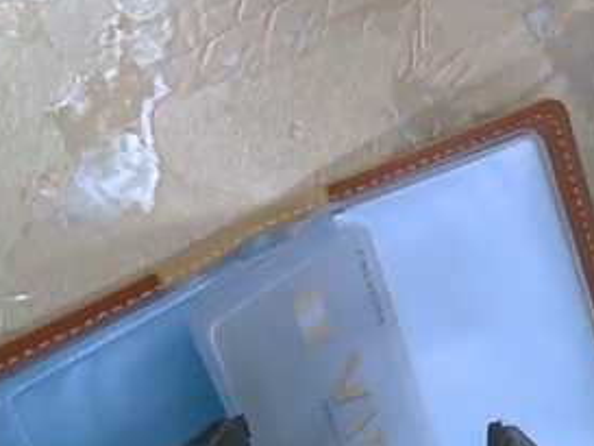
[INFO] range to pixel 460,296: 19 cm
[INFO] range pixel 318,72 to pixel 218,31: 2 cm
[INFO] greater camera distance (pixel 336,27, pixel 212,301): pixel 336,27
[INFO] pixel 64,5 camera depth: 17 cm
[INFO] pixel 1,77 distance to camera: 17 cm
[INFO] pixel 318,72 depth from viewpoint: 19 cm
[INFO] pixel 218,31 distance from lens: 18 cm
